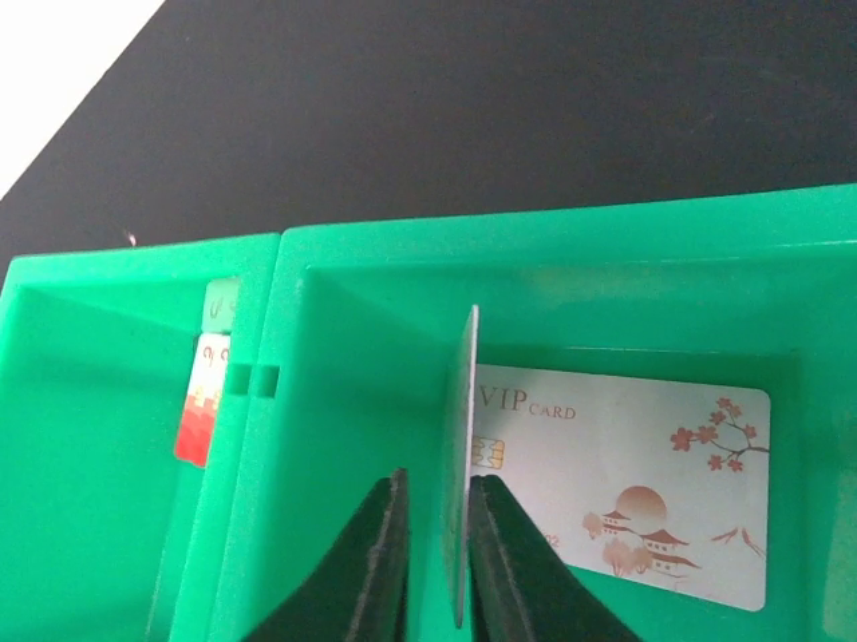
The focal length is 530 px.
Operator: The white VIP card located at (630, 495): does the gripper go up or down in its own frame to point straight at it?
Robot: down
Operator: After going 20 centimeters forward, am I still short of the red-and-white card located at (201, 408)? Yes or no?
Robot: no
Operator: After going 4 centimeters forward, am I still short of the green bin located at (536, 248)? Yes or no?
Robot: no
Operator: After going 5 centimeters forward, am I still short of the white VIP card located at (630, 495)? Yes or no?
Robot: no
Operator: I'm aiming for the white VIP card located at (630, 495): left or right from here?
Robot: right
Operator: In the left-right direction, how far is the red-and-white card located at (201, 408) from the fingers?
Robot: left 3.8 inches
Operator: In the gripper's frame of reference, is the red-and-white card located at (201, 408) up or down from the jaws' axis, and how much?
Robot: down 2.2 inches
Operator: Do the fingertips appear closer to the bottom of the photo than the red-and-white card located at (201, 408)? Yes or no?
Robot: yes
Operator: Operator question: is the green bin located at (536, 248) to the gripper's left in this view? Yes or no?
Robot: no
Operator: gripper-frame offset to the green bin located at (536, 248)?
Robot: right 0.7 inches, up 1.7 inches and forward 0.7 inches
